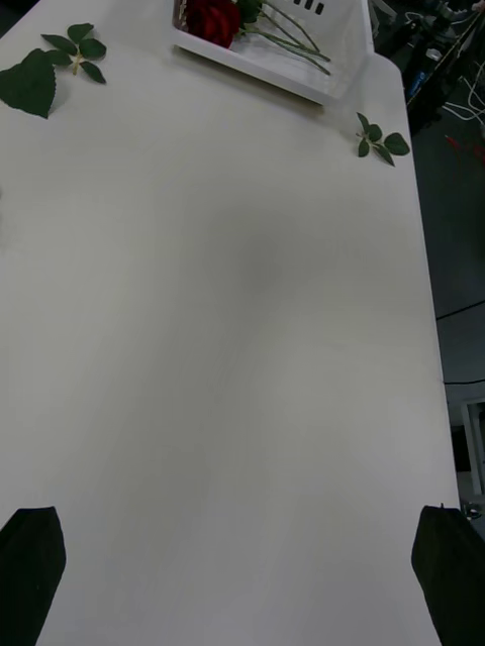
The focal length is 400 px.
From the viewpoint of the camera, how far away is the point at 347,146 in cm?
73.5

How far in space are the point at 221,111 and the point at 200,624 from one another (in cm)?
69.7

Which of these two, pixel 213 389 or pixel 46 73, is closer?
pixel 213 389

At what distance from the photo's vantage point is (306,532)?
0.386 m

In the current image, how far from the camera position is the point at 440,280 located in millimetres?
1840

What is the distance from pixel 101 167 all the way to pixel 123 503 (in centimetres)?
41.5

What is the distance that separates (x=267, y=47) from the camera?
80.1 centimetres

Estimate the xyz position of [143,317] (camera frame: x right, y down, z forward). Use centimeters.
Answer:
(-10.6, -0.6, 43.9)

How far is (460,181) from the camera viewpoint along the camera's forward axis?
91.10 inches

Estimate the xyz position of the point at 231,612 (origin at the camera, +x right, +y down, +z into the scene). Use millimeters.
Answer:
(-7, 248, 335)

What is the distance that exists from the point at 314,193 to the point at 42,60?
1.420 feet

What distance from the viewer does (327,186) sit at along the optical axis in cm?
65.9

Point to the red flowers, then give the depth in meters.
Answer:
(214, 17), 0.680 meters

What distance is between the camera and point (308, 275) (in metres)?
0.549

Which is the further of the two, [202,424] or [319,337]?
[319,337]

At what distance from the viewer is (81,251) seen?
453 millimetres

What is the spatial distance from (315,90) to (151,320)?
1.845ft

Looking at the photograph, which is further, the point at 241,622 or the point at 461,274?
the point at 461,274
